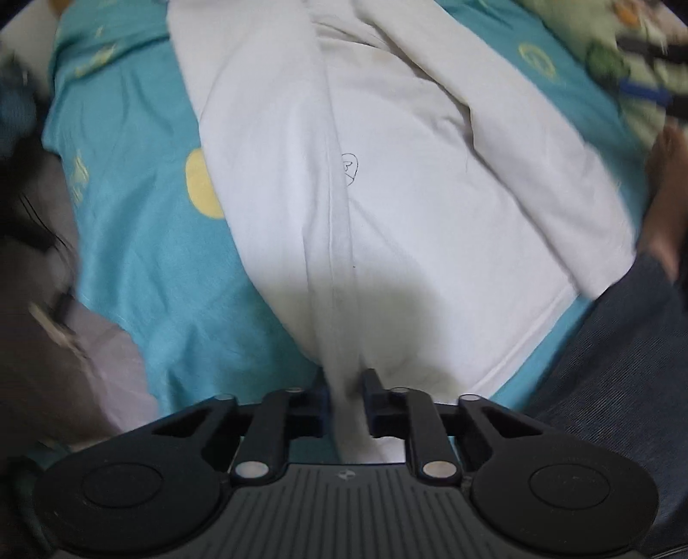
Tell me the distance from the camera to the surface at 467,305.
About 8 inches.
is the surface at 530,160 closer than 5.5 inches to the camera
no
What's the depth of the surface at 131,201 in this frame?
About 8 inches.
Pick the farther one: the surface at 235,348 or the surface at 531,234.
The surface at 531,234 lies farther out.
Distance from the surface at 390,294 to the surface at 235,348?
About 4 inches apart.
